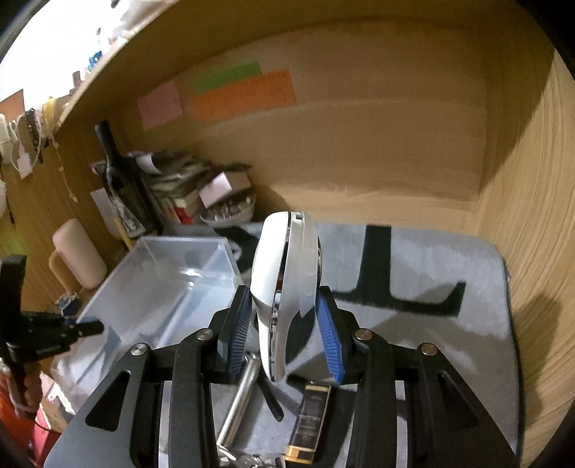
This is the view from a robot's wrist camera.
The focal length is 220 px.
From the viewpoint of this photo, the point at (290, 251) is 10.9 centimetres away.
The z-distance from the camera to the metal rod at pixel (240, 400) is 16.5 centimetres.
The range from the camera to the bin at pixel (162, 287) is 31.7 centimetres.
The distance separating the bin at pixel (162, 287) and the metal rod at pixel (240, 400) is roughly 22.9 centimetres.
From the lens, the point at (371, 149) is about 31.4 centimetres away.
